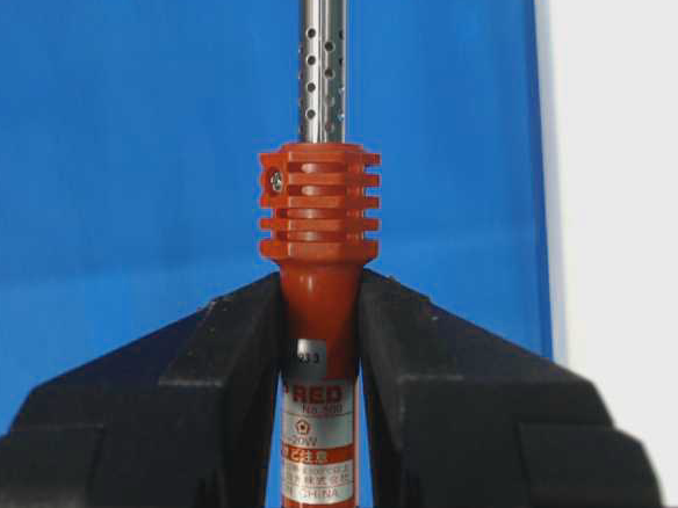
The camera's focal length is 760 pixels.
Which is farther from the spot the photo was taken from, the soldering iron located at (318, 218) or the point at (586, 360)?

the point at (586, 360)

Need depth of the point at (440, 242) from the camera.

around 31 cm

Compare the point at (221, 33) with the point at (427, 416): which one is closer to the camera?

the point at (427, 416)

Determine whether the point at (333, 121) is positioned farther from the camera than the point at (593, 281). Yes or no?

no

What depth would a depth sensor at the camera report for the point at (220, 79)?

around 28 cm

